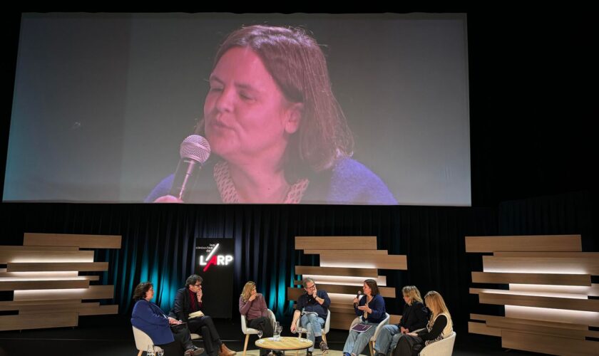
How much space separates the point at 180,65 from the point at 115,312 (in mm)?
4130

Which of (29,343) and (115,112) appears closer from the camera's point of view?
(29,343)

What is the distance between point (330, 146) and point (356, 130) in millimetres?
482

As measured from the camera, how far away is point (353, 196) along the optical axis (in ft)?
23.3

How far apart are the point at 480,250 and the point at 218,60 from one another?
4.98 m

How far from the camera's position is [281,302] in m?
8.05

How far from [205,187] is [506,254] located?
14.8 feet

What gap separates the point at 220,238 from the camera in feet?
26.0

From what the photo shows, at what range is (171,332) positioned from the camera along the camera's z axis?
477 centimetres

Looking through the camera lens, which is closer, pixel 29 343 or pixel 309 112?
pixel 29 343

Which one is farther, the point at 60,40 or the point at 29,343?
the point at 60,40

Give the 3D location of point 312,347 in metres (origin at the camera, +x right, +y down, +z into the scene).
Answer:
(0.17, 2.20, 5.93)

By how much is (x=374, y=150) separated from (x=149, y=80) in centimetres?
383

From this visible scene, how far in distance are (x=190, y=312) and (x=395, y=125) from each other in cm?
416

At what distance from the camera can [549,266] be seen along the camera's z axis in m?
5.79

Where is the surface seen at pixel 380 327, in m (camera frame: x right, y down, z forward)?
(0.94, 1.74, 5.32)

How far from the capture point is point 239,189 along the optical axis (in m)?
7.22

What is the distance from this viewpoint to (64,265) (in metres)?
7.14

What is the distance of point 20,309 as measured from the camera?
6.75 metres

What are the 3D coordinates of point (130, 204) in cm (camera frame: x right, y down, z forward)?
(-305, 48, 829)

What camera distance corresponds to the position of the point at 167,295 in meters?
8.13
